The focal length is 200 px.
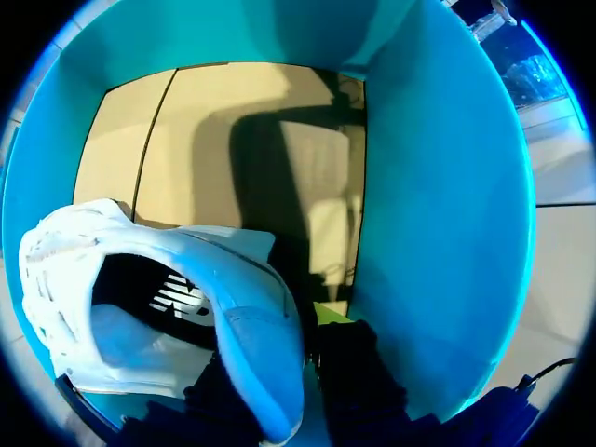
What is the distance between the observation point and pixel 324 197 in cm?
15.6

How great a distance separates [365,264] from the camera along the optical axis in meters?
0.142

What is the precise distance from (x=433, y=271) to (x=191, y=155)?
0.619ft

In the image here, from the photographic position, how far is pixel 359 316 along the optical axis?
0.136 meters

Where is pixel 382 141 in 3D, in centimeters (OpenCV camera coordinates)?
(6.6, -6.7, 13.1)

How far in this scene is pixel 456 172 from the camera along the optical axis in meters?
0.061

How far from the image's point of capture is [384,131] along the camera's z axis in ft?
0.420

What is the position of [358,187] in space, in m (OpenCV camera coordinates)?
(0.052, -0.034, 0.158)

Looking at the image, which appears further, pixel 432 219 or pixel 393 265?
pixel 393 265

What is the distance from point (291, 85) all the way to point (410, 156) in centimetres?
13.2

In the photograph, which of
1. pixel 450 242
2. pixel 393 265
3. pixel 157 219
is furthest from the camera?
pixel 157 219

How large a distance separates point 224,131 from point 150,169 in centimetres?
8.0

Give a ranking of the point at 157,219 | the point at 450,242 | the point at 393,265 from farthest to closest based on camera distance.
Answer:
the point at 157,219 > the point at 393,265 > the point at 450,242

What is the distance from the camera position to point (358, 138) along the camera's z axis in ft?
0.520

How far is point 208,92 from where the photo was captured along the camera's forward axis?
14.6 centimetres

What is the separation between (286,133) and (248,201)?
0.216 feet

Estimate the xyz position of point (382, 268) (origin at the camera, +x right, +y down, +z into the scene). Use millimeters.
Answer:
(56, 27, 118)

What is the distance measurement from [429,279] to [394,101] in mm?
122

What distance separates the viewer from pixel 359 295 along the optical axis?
0.142 meters

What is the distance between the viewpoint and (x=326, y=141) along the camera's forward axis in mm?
156

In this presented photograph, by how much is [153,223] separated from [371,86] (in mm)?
242

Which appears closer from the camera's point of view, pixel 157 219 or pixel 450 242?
pixel 450 242

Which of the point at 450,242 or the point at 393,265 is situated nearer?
the point at 450,242
